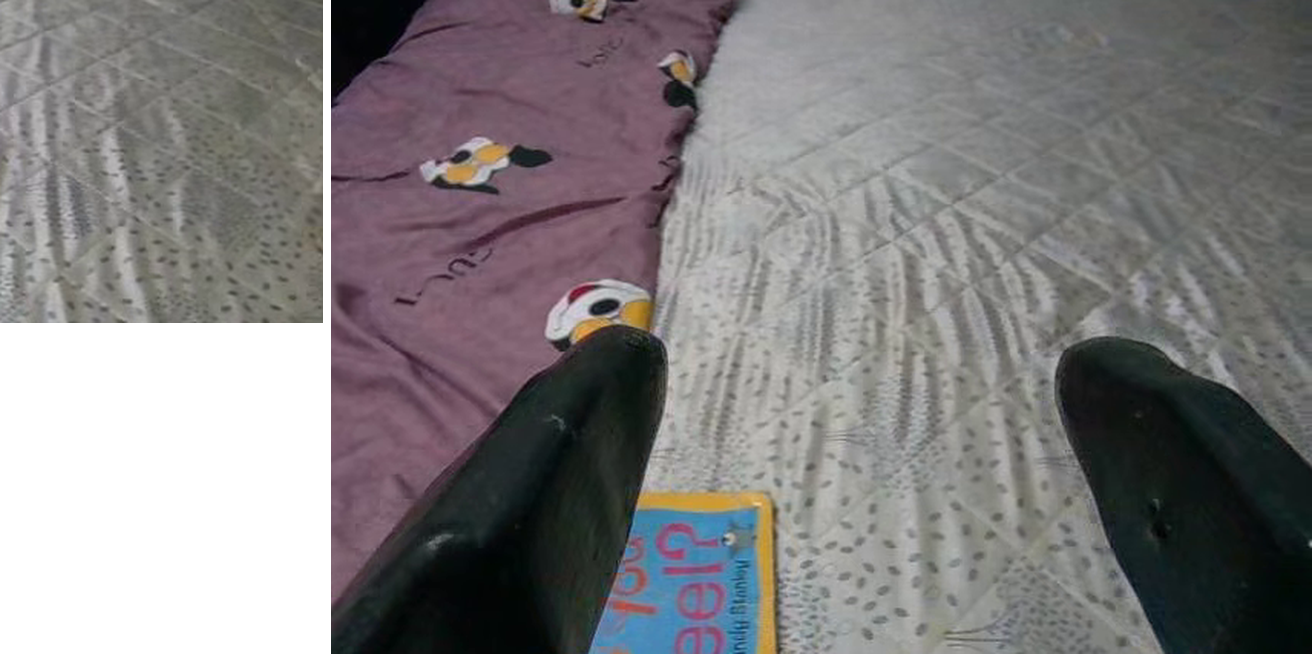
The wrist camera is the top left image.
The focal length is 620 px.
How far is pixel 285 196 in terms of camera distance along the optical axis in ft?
2.04

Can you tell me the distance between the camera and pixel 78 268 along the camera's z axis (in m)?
0.51

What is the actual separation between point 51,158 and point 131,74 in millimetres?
185

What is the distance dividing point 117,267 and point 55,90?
0.26 metres

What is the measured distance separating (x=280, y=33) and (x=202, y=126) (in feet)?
0.87

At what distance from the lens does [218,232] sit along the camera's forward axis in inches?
22.25

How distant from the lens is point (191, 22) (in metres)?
0.86

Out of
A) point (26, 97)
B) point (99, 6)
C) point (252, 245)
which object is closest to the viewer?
point (252, 245)

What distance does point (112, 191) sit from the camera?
0.58 metres

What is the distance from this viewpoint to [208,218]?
0.58 metres

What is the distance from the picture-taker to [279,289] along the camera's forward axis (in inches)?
20.77

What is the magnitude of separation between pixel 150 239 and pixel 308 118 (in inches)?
11.04

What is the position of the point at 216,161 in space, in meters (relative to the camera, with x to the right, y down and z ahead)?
(0.054, 0.000, 0.643)

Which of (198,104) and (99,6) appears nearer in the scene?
(198,104)

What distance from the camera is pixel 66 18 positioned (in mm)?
816

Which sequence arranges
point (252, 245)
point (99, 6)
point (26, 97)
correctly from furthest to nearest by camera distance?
point (99, 6) > point (26, 97) > point (252, 245)

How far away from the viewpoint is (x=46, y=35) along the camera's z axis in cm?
77.4

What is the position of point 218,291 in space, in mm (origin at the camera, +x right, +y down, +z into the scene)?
(44, 105, 514)

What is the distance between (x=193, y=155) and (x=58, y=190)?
15.0 centimetres

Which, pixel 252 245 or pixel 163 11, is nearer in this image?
pixel 252 245

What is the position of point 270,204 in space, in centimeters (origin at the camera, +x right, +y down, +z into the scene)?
(10.1, 4.1, 60.7)

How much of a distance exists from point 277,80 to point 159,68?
0.15m
